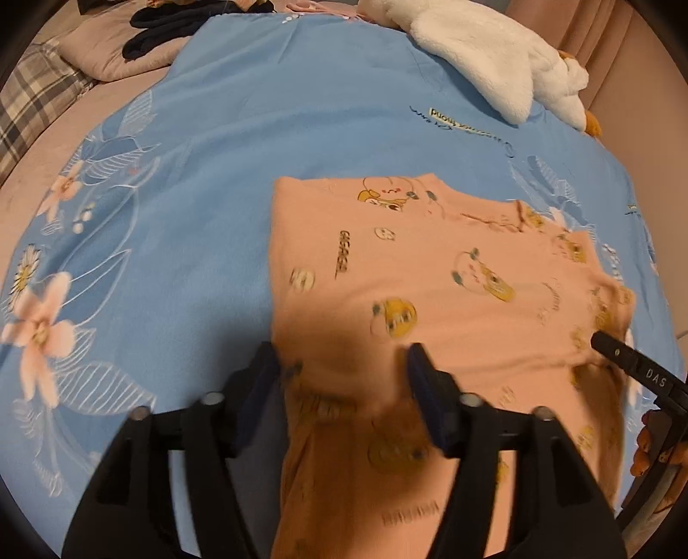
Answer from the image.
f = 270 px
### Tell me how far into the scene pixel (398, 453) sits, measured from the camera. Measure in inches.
4.3 inches

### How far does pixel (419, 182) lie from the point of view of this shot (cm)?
20.2 centimetres

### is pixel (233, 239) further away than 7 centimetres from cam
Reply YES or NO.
YES

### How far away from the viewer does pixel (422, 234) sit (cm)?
17.5 centimetres

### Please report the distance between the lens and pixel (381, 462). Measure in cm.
10.6 centimetres

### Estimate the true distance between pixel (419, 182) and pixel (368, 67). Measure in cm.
26.4 centimetres

